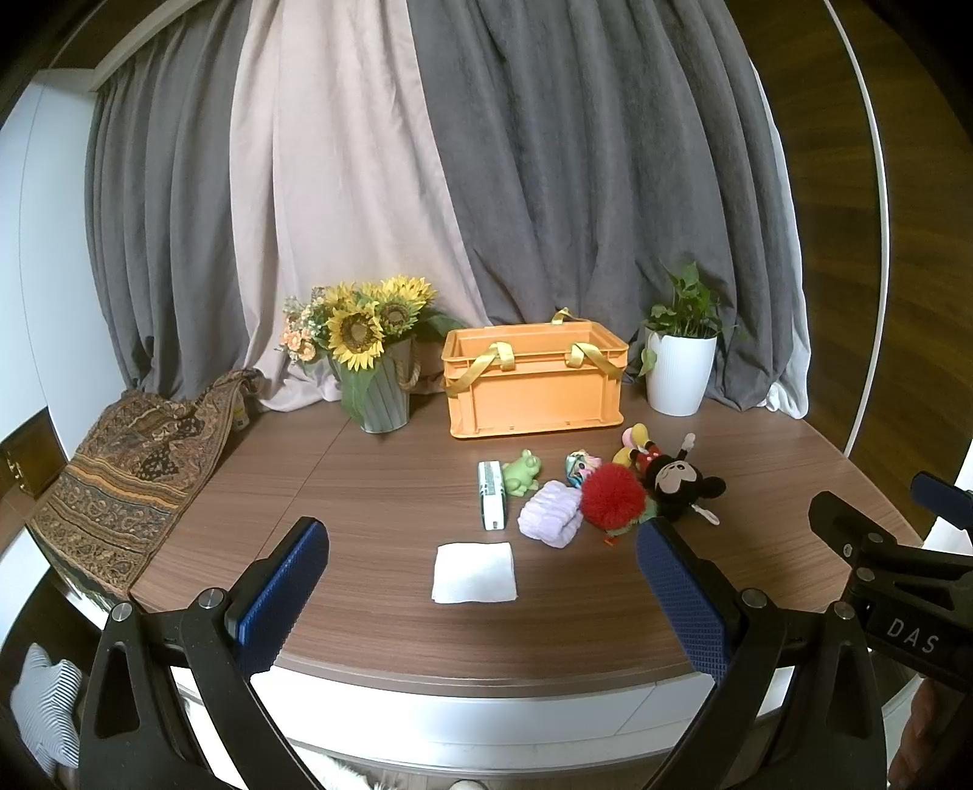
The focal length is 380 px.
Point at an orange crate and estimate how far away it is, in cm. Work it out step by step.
Pixel: (534, 380)
Edge pixels: (442, 381), (626, 365)
Apparent size = √((626 − 442)² + (381 − 365)²) = 185 px
Real size ≈ 28.9 cm
Distance = focal length × real size / apparent size = 380 × 28.9 / 185 = 59.4 cm
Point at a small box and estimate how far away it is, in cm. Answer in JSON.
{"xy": [492, 493], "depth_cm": 40.7}
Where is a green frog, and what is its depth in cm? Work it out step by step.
Pixel: (523, 471)
Edge pixels: (521, 451), (521, 497)
Apparent size = 497 − 451 = 46 px
Real size ≈ 6.0 cm
Distance = focal length × real size / apparent size = 380 × 6.0 / 46 = 49.6 cm
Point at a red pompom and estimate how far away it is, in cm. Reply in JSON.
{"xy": [611, 499], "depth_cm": 37.8}
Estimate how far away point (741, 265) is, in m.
0.53
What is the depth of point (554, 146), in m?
0.56
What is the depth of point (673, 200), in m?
0.55
